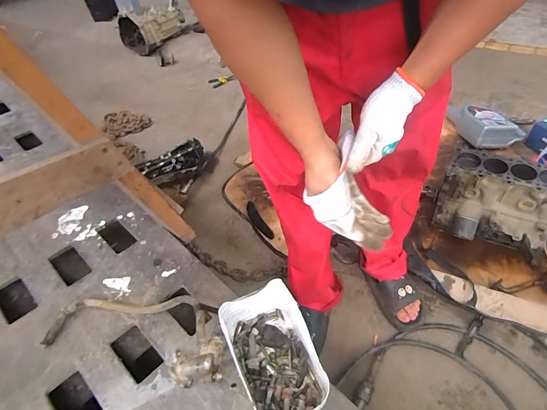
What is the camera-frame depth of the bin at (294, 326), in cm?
53.9
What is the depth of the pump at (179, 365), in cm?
59.3
